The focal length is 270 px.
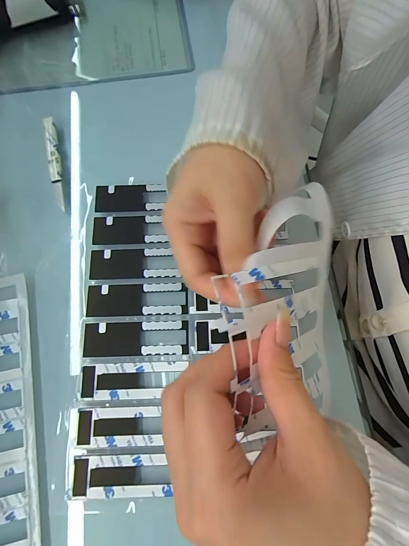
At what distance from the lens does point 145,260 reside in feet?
0.810

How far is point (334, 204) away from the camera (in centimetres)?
28.5

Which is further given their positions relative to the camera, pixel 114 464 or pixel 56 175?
pixel 56 175

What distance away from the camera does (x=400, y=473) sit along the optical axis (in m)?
0.117

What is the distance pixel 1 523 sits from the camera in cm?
19.4

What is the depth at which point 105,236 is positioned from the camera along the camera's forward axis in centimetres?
25.3

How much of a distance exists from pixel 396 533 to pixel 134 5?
52.7cm

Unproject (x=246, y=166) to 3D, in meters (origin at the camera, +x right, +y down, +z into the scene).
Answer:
(0.023, -0.059, 0.152)

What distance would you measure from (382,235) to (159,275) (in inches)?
7.50

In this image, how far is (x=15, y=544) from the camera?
191 millimetres

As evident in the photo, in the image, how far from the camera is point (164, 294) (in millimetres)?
239

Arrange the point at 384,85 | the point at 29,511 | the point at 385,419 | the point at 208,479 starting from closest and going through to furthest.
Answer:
1. the point at 208,479
2. the point at 29,511
3. the point at 384,85
4. the point at 385,419

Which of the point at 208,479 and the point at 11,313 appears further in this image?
the point at 11,313

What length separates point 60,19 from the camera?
0.321 m

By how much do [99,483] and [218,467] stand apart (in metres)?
0.153

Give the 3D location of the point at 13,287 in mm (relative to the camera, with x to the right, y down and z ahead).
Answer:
(-167, 12, 240)

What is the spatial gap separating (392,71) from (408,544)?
1.038ft

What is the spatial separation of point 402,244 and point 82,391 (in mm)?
276

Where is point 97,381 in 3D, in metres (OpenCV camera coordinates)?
(-0.086, 0.087, 0.220)

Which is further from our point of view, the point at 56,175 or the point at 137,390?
the point at 56,175

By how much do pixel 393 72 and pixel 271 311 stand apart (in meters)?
0.248

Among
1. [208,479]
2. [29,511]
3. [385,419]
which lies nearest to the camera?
[208,479]

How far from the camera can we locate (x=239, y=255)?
156 millimetres
